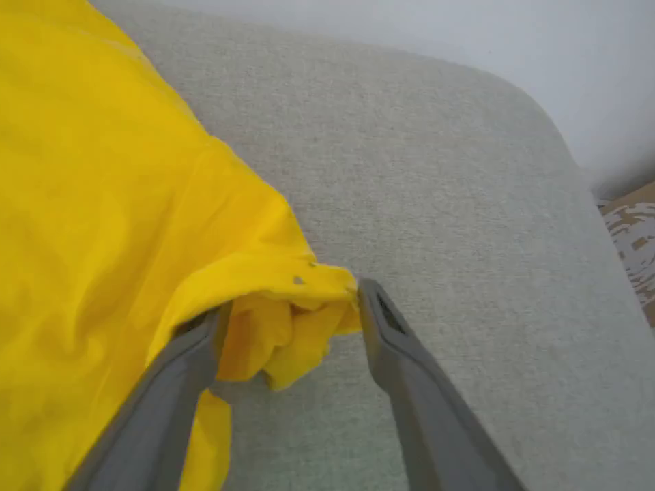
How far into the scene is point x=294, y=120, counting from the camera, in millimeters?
195 millimeters
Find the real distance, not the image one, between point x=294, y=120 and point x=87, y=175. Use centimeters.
11.3 centimeters
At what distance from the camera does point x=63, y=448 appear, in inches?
3.7 inches
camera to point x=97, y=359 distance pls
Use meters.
0.101 meters
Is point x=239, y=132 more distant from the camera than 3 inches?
yes
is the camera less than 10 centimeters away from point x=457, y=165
no
